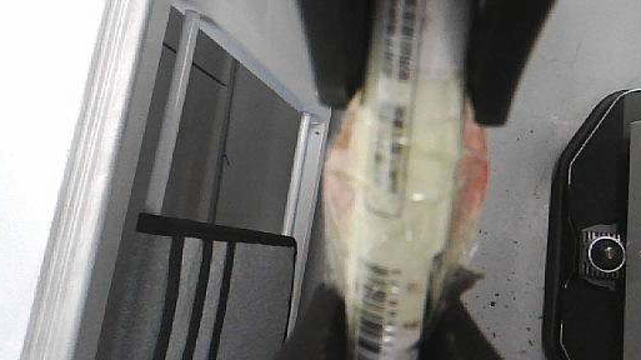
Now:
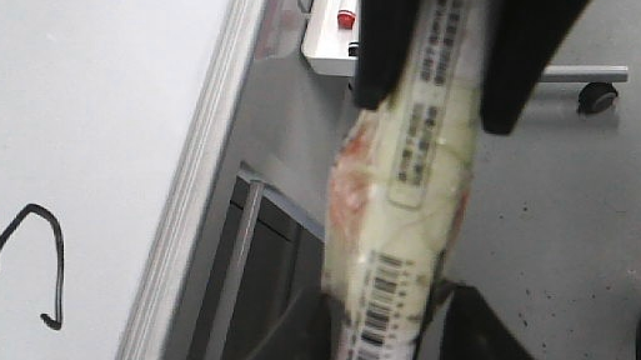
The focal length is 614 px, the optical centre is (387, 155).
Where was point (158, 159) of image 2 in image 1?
out of view
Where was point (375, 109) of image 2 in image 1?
moved
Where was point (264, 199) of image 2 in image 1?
[200, 33]
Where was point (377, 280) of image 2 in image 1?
moved
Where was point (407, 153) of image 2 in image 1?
moved
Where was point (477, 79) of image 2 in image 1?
moved
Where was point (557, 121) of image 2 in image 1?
out of view
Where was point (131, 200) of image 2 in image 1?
[63, 19]
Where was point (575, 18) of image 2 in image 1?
moved
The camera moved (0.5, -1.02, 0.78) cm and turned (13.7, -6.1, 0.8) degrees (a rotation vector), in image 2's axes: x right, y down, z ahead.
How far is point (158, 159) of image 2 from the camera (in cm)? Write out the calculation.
In image 1: out of view, so can't triangulate
Depth ≈ 28.8 cm
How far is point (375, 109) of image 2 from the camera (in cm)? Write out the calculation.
In image 1: it moved, so can't triangulate
Depth ≈ 10.0 cm
